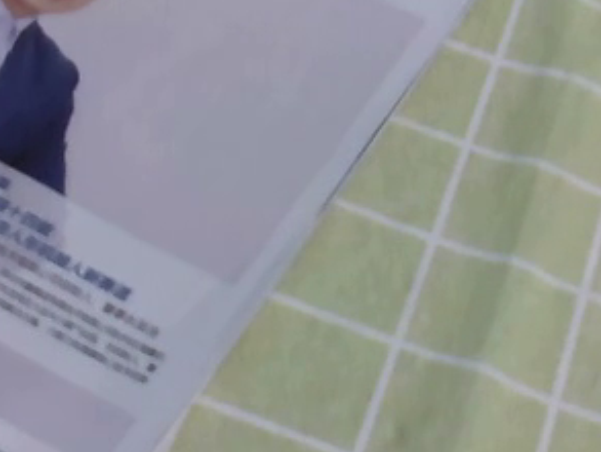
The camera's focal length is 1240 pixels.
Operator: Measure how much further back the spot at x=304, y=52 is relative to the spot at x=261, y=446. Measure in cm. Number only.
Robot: 8.5
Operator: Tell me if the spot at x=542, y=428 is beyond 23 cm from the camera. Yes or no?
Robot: yes
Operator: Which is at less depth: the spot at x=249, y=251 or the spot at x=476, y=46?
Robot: spot at x=249, y=251
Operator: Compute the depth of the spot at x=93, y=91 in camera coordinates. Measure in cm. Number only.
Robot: 39.3
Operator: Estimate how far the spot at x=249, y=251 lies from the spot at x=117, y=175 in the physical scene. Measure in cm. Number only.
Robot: 4.7
